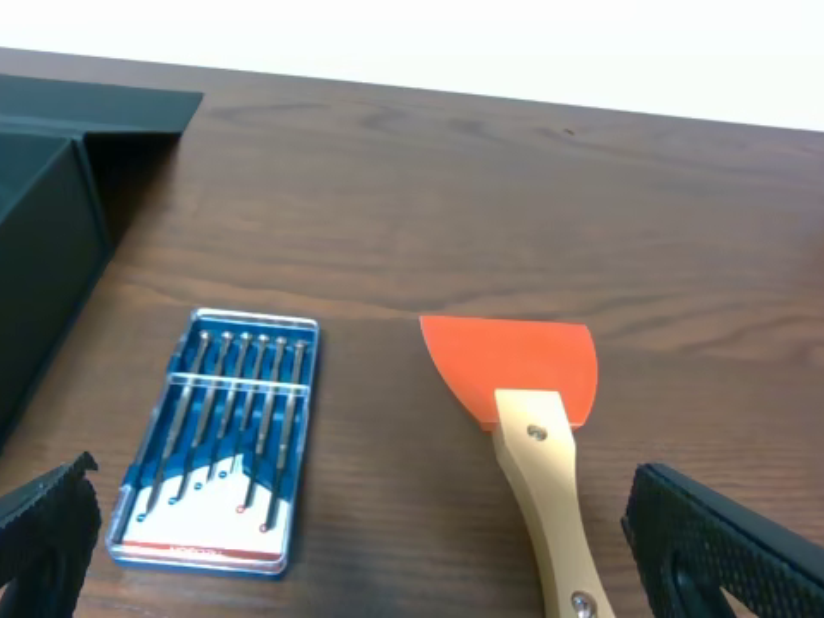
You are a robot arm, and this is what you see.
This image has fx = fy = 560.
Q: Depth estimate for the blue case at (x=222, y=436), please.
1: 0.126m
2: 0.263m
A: 2
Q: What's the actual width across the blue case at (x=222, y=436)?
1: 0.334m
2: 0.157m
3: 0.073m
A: 3
